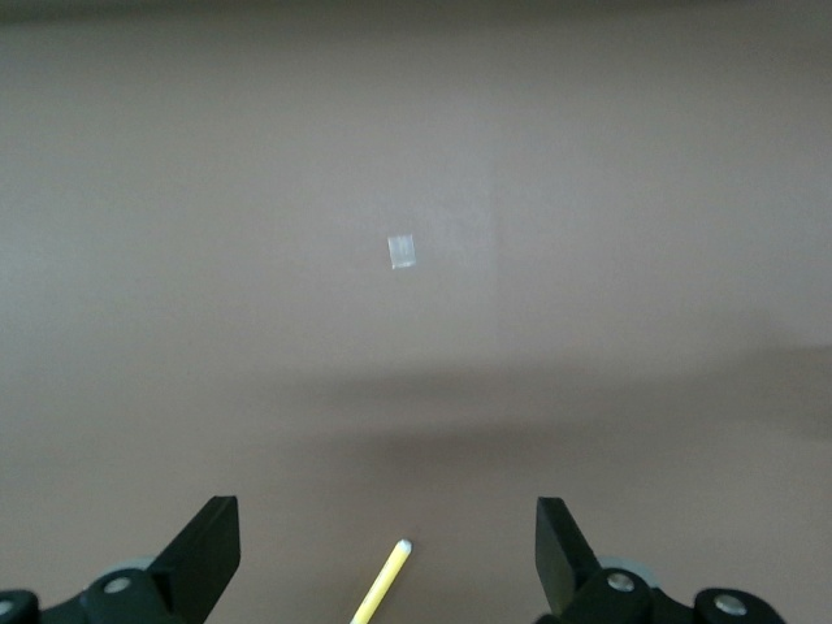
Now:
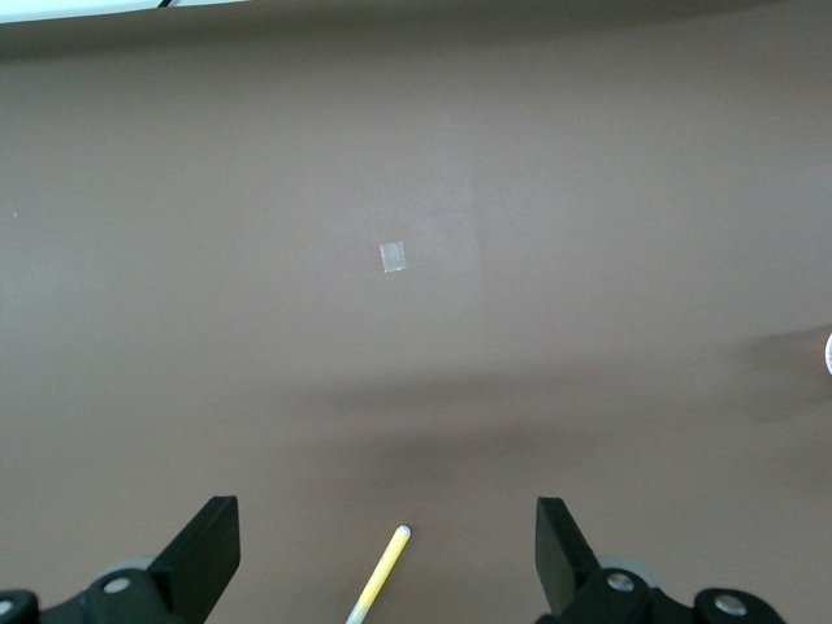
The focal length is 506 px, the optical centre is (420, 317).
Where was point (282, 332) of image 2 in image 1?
[280, 328]
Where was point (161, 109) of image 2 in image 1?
[156, 83]
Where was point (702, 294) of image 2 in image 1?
[735, 302]
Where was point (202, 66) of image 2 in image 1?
[201, 38]
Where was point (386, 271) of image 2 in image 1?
[394, 266]
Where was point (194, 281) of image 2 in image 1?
[186, 270]
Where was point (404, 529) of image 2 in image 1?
[405, 543]
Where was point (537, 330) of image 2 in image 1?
[555, 335]
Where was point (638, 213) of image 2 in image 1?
[669, 213]
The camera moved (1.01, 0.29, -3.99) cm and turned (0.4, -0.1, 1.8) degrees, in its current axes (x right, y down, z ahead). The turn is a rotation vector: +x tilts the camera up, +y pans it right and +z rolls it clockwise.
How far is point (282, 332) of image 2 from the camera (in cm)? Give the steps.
In image 1: (280, 328)
Lens distortion: small
Without the rotation = (280, 328) rotated by (-0.4, 0.1, -1.8) degrees = (281, 336)
Parallax in y = 336 - 332 = 4 px, too small to triangulate
Depth by eye ≈ 54.8 cm
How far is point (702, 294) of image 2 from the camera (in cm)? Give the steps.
In image 1: (735, 302)
Lens distortion: small
Without the rotation = (735, 302) rotated by (-0.4, 0.1, -1.8) degrees = (736, 296)
Parallax in x = 736 - 702 = 34 px
Pixels from centre = 736 - 420 = 316 px
Depth = (focal length × move right - pixels from centre × move ahead) / parallax = (506 × 1.01 - 316 × (-3.99)) / 34 = (511.06 - (-1260.84)) / 34 = 1771.9 / 34 = 52.1 cm
